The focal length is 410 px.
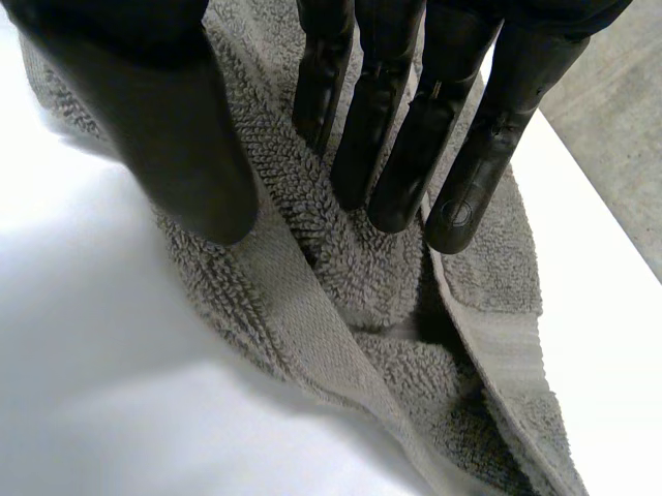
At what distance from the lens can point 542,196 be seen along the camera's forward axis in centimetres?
45.8

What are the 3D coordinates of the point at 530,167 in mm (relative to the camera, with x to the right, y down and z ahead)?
(239, -91, 478)

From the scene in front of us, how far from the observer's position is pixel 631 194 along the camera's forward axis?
1.844 feet

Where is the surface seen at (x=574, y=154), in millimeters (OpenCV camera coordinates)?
(369, -135, 603)

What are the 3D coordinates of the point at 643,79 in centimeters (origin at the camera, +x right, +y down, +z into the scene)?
(41.9, -21.9, 53.4)

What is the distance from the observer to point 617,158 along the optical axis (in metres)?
0.568

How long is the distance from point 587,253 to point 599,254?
0.102 ft

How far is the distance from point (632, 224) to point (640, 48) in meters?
0.234

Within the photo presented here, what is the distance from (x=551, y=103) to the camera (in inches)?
24.23

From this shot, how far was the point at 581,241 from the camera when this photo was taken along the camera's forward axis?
1.512 feet

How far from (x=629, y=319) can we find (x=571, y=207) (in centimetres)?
14.2

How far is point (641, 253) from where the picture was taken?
22.16 inches

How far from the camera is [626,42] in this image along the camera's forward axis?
542 mm

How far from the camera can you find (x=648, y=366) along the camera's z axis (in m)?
0.413

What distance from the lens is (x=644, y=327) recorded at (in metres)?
0.450
